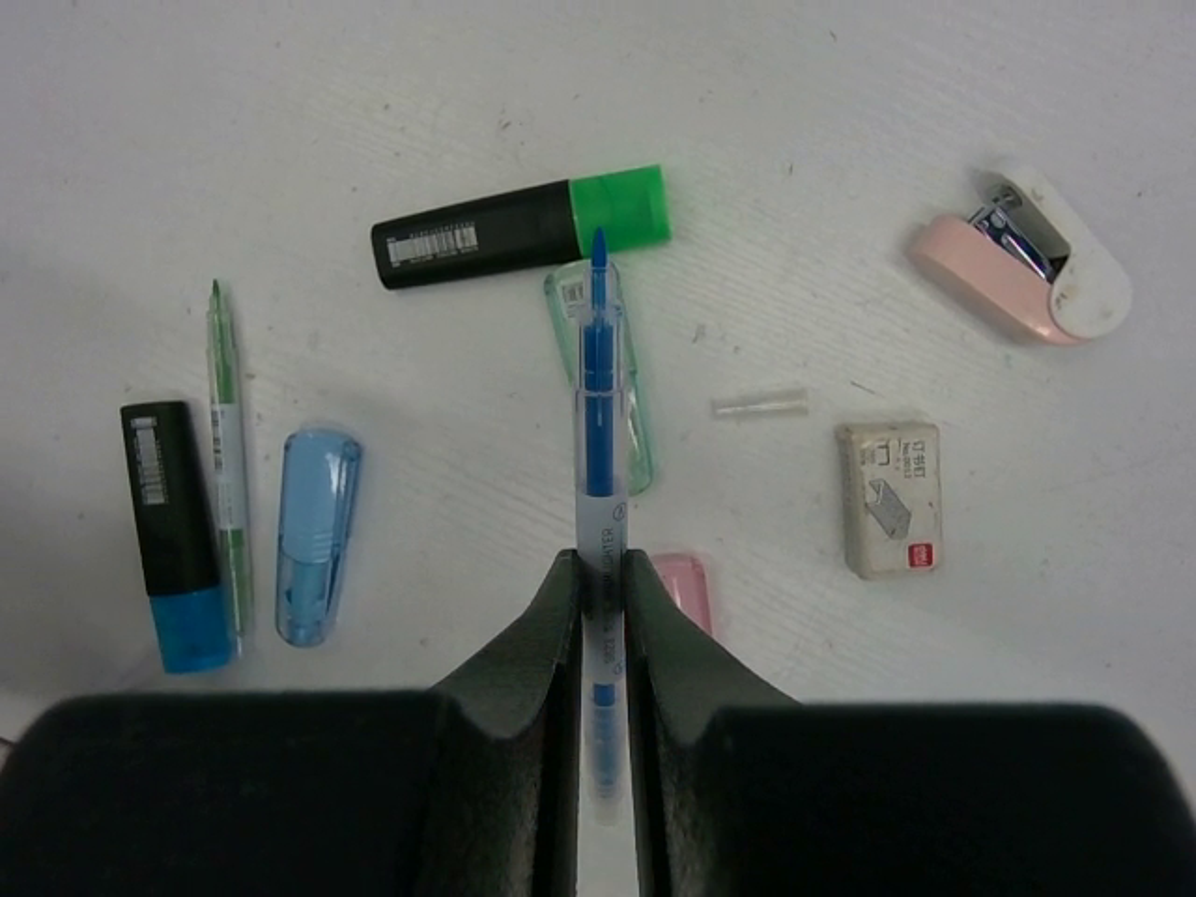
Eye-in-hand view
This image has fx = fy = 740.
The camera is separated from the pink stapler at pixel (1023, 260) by 23.9 cm.
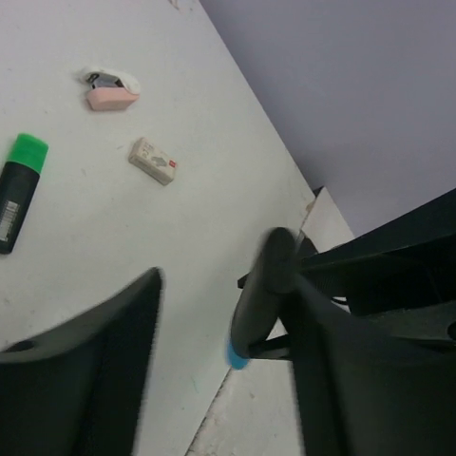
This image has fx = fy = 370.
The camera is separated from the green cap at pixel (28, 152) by 30.9 cm.
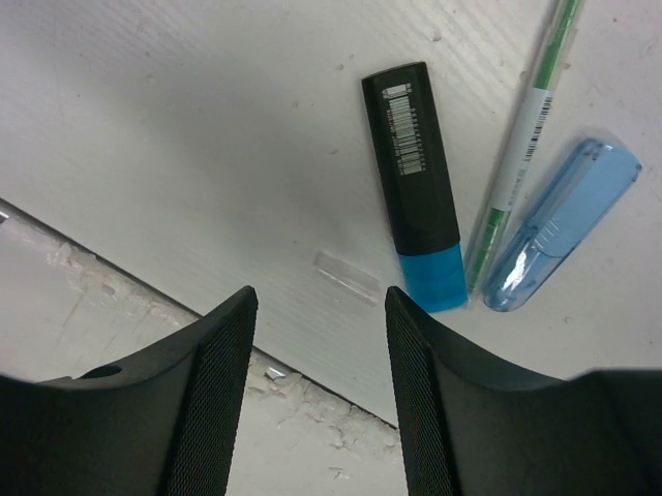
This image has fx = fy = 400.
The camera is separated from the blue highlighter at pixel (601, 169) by 15.5 cm.
